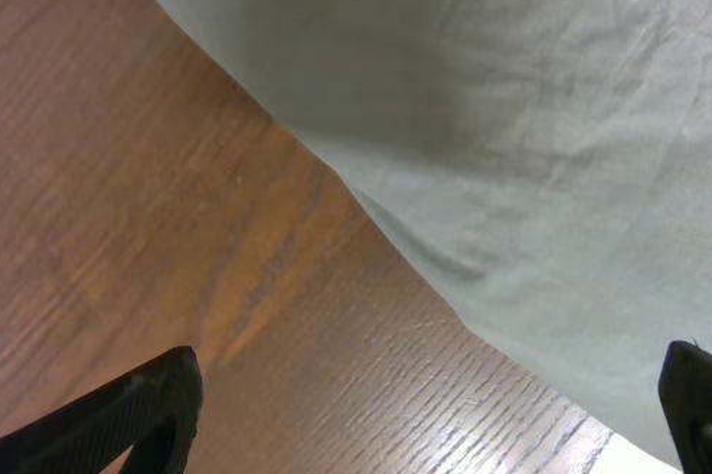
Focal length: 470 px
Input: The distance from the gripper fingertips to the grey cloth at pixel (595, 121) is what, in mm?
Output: About 133 millimeters.
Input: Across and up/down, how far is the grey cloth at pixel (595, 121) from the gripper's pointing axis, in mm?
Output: Right by 66 millimeters and up by 27 millimeters.
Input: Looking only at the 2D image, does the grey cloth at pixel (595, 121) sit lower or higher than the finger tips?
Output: Higher.
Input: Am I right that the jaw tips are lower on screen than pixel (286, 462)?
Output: No.
